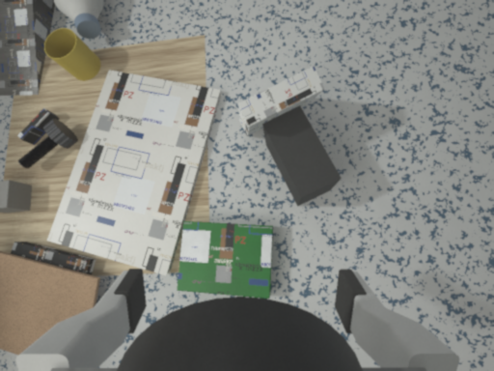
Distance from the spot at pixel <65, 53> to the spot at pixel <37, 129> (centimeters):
11.4
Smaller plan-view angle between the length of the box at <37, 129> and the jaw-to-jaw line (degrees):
49
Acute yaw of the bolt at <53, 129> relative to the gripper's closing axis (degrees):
40
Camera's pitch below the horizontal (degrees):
77
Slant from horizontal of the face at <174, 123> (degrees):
0
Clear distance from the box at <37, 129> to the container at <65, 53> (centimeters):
5.9
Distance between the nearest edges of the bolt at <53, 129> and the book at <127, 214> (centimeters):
0.7
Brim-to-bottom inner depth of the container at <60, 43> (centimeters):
4.8
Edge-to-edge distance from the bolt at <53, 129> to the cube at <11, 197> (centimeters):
1.9
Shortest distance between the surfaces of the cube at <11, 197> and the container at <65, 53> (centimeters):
16.1
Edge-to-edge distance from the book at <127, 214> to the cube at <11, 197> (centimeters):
4.6
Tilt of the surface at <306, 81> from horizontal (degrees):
18
